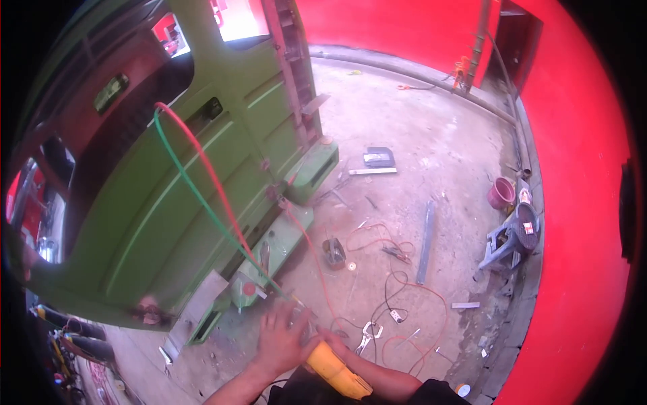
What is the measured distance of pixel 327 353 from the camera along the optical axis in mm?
362

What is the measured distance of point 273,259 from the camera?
3.768 ft

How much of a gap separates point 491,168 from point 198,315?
284.0 centimetres

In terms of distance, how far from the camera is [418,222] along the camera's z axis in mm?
1548

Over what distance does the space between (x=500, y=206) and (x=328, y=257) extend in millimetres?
1784

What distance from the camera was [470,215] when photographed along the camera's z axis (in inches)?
58.70

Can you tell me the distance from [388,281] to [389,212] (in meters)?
0.550

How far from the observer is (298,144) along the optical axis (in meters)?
1.035

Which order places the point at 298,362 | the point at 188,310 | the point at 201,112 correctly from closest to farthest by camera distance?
1. the point at 298,362
2. the point at 201,112
3. the point at 188,310

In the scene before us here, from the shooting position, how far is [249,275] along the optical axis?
113.2cm

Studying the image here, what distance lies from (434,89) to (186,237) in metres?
3.392

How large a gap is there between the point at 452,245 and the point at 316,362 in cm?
150.8

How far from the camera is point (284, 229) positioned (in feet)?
4.160

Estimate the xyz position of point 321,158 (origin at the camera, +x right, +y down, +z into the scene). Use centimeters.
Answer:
(0.5, -29.8, 115.6)

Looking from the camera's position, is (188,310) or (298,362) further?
(188,310)

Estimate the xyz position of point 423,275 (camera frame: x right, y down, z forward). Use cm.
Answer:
(76.0, 47.5, 133.5)

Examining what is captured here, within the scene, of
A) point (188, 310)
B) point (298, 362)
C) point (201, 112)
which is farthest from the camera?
point (188, 310)

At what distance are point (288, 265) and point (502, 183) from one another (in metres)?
1.995

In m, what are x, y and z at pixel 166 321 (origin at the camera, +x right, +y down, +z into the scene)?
(-0.747, 0.534, 0.679)

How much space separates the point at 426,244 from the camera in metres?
1.446

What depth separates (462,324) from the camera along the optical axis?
3.621 ft

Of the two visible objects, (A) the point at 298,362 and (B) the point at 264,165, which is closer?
(A) the point at 298,362

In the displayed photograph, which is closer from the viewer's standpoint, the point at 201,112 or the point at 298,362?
the point at 298,362
